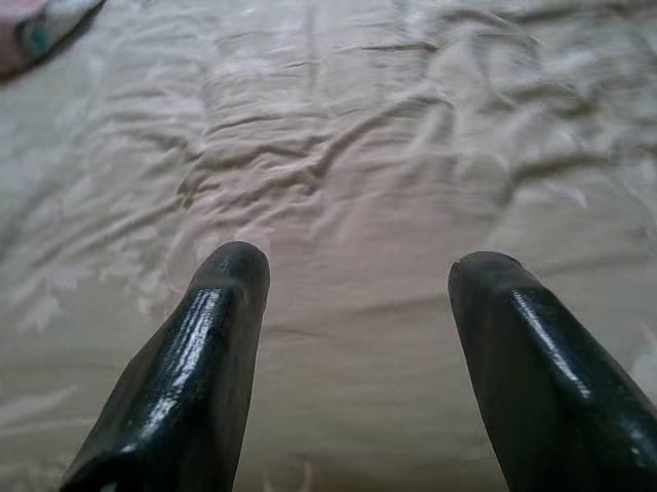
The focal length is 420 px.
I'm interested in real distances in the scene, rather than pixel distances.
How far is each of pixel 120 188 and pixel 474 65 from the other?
428 millimetres

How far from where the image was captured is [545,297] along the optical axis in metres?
0.07

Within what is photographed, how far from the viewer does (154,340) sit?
0.07 m

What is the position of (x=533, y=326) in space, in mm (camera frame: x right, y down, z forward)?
(33, 13, 66)

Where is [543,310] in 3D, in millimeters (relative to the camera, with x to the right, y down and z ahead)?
(36, 10, 68)

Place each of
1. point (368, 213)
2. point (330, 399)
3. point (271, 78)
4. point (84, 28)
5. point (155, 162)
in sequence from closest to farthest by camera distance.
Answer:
point (330, 399) → point (368, 213) → point (155, 162) → point (271, 78) → point (84, 28)

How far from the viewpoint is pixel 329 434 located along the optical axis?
256mm

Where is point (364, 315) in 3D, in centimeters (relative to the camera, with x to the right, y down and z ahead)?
(2.6, 5.0, 30.2)

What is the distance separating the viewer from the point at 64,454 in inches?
10.11

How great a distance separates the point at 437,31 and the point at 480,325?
1.892 ft

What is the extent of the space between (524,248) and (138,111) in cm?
43.9

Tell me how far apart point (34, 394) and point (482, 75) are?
20.91 inches

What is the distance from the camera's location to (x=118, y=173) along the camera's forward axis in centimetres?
41.2

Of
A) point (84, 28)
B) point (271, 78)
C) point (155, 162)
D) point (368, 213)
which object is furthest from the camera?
point (84, 28)

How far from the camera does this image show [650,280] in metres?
0.30

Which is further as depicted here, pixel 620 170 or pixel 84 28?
pixel 84 28

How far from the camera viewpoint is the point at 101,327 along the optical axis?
30.7cm

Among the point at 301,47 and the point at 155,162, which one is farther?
the point at 301,47

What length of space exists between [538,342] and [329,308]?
0.811ft

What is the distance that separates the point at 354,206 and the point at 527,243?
146mm

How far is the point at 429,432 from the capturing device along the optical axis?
0.25 m

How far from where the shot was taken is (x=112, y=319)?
31.0cm
